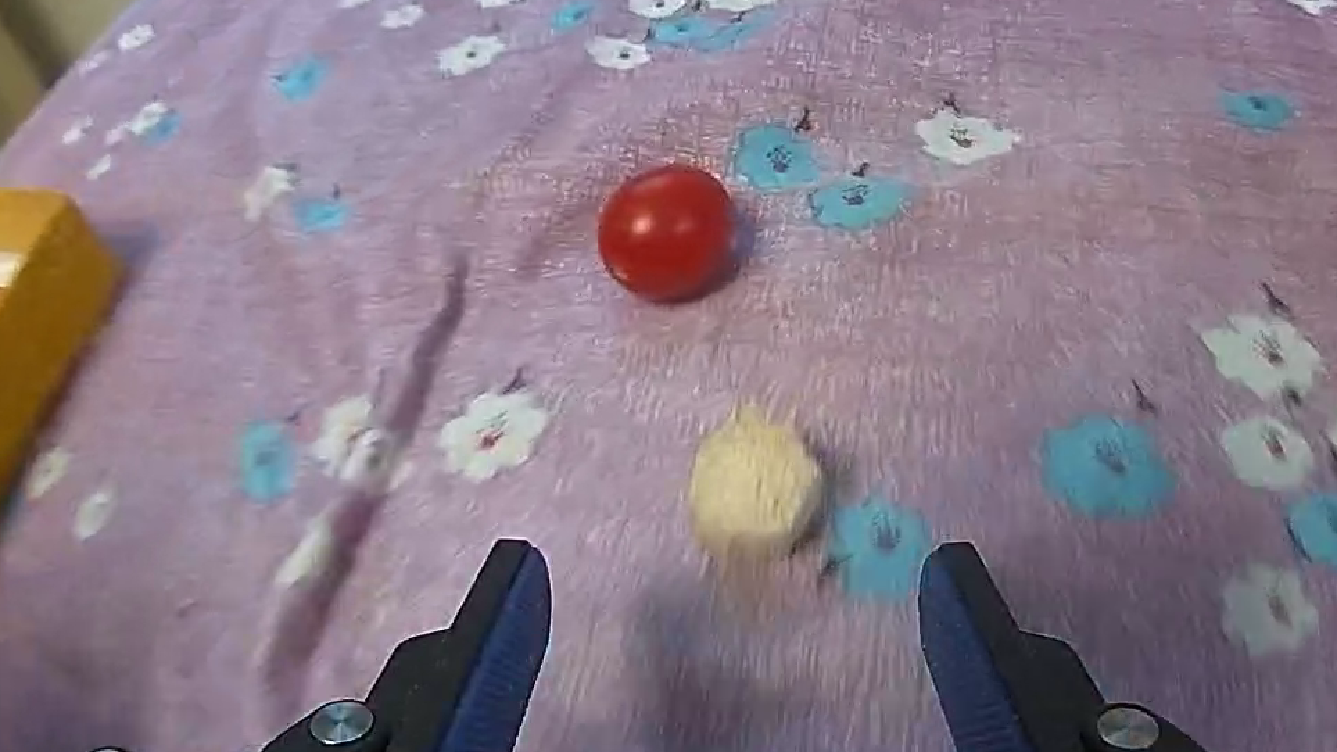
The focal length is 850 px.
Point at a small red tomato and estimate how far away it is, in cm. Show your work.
Location: (673, 224)
Edge pixels: (598, 233), (735, 233)
Size in pixels = 735 - 598 = 137 px
True size ≈ 3.0 cm
Depth = focal length · true size / size in pixels = 850 · 3.0 / 137 = 18.6 cm
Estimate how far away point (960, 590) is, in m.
0.10
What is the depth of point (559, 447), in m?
0.18
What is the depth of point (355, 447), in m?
0.19
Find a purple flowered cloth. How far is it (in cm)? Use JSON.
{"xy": [1204, 179], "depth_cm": 19.2}
